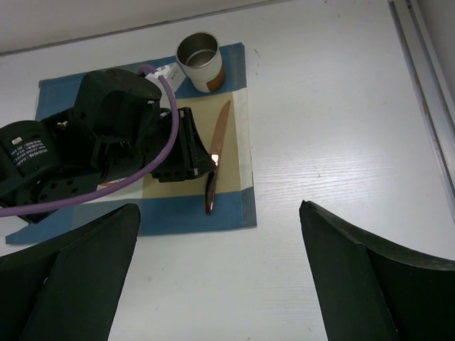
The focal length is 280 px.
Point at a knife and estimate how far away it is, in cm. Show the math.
Pixel: (222, 123)
Endpoints: (205, 212), (223, 105)
Size in pixels = sqrt((223 - 205)^2 + (212 - 105)^2) = 109 px
Real size: about 20.1 cm
Distance from the camera = focal length * real size / size in pixels = 280 * 20.1 / 109 = 51.6 cm
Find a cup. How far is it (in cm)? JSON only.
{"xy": [197, 55], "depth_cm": 52.5}
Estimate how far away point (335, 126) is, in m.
0.478
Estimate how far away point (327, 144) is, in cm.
47.1
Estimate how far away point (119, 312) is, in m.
0.447
